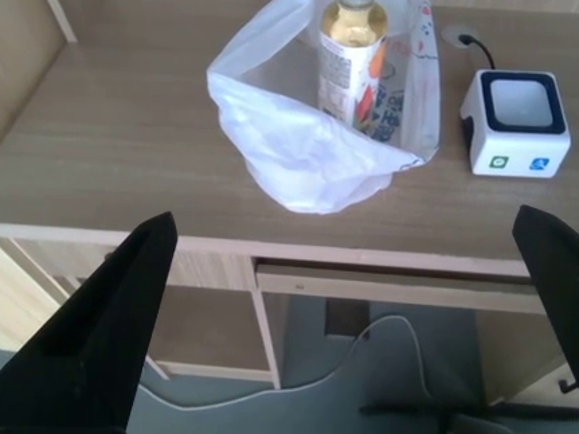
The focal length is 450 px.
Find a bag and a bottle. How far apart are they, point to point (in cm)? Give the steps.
Bag: at (321, 167), depth ≈ 42.7 cm
Bottle: at (353, 26), depth ≈ 44.7 cm
Offset in the image plane ≈ 15.0 cm
Depth offset = 44.7 - 42.7 = 2.0 cm
Straight-line distance = √(offset in the image plane² + depth offset²) = √(15.0² + 2.0²) = 15.1 cm
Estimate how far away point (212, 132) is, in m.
0.566
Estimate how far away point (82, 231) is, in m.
0.484
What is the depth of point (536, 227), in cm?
11.6
